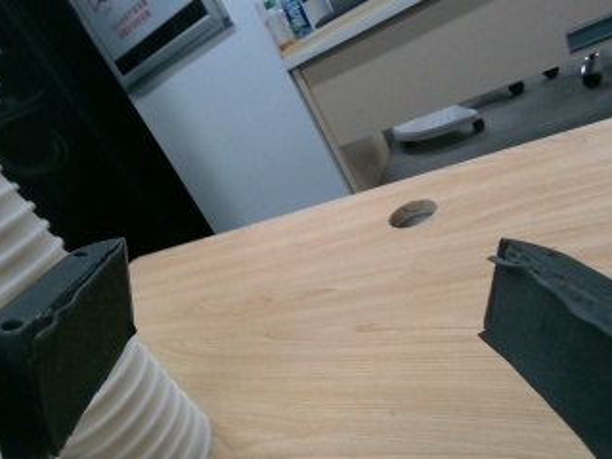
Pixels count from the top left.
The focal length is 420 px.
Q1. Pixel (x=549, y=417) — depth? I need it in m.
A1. Somewhere near 0.215m.

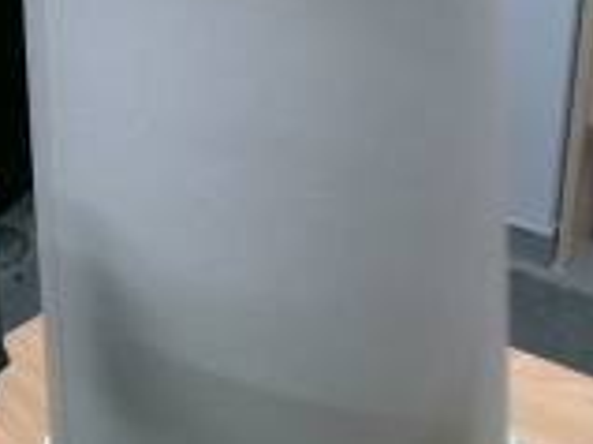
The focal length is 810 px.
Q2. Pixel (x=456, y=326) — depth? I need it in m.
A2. Somewhere near 0.113m.

